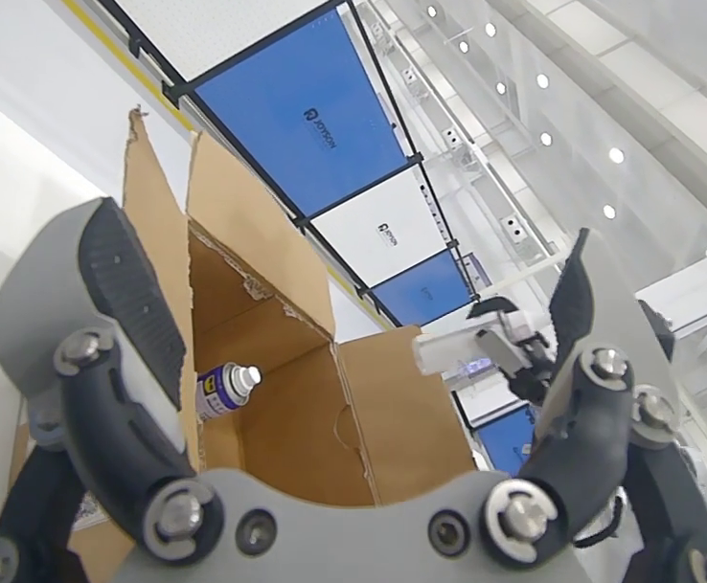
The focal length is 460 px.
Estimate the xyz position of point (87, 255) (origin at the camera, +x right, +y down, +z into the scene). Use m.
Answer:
(-0.051, -0.007, 0.087)

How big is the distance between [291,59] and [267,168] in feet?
2.74

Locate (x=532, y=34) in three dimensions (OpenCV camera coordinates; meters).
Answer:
(2.510, -3.558, 5.850)

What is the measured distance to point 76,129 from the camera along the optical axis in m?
1.52

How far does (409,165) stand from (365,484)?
317.8cm

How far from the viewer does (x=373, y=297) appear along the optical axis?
4.88 m

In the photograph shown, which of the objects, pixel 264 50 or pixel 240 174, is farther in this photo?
pixel 264 50

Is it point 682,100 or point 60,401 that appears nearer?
point 60,401

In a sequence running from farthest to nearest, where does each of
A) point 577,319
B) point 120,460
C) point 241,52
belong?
1. point 241,52
2. point 577,319
3. point 120,460

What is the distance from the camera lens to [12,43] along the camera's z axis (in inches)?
53.55

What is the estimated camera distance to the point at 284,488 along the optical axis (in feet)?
1.87

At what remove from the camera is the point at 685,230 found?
5150 millimetres

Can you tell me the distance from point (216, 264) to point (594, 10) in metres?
6.61

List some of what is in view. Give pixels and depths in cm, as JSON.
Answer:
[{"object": "can", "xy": [226, 391], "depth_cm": 45.6}, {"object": "box", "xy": [304, 394], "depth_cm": 60.1}]

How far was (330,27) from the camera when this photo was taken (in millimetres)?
2352

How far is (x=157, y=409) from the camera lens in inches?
3.42

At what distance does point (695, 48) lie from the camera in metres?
4.28

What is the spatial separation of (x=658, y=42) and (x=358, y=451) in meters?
6.09
